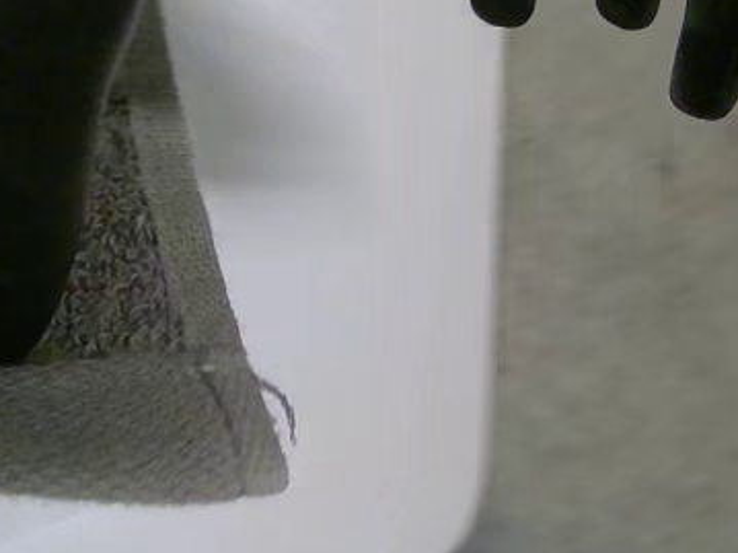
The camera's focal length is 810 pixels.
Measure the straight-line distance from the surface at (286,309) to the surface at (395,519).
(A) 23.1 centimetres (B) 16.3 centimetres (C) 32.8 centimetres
B
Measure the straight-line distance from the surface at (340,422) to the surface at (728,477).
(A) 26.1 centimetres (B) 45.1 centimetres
A
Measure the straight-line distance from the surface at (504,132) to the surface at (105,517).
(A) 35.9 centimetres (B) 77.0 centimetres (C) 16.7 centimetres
A
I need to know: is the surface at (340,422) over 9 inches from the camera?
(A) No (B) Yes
B
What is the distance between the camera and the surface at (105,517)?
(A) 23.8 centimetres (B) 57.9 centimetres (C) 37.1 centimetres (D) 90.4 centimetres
A
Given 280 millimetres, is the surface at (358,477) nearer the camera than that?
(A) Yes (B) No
B
